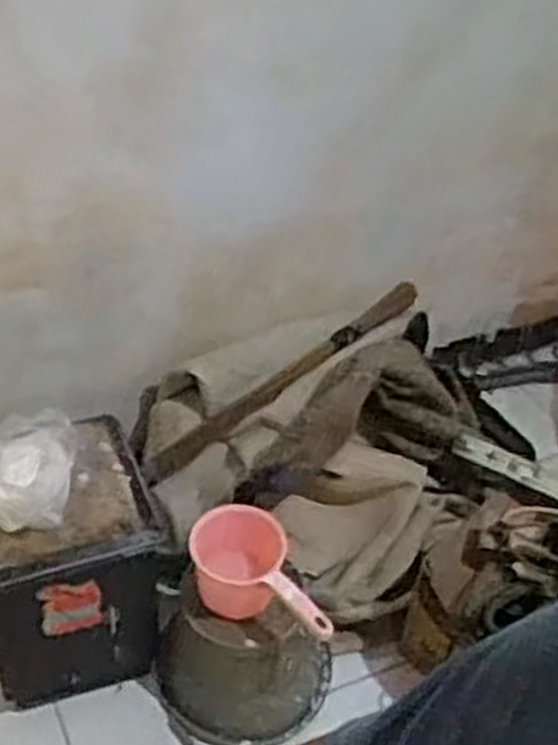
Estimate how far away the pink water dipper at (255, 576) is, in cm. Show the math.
Endpoints: (249, 505), (319, 639)
Real span: about 22.4 cm
Span in the image = sqrt((319 - 249)^2 + (639 - 505)^2) = 151 px
Focal length: about 970 px
Distance = focal length * real span / span in the image = 970 * 22.4 / 151 = 143.9 cm
